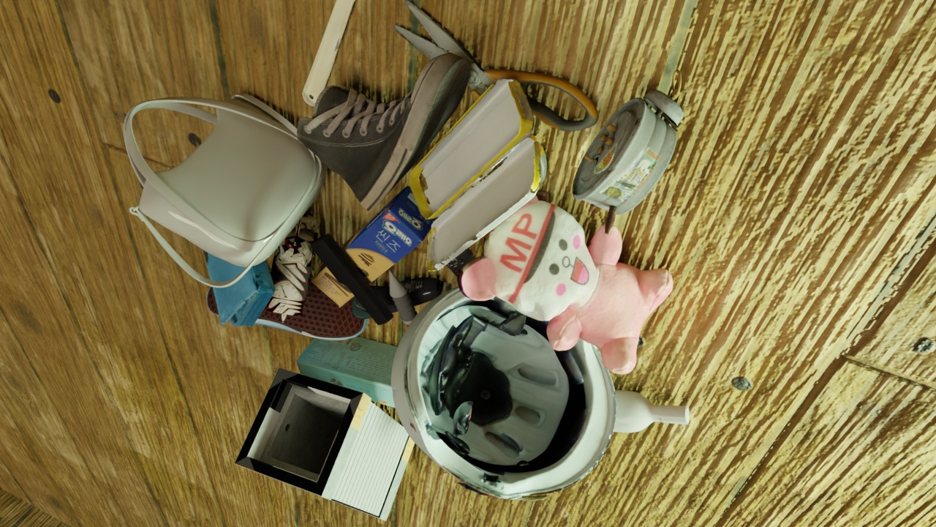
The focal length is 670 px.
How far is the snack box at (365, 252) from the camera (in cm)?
84.7
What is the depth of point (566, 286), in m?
0.663
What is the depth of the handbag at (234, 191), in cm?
75.9
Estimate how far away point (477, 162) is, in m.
0.661
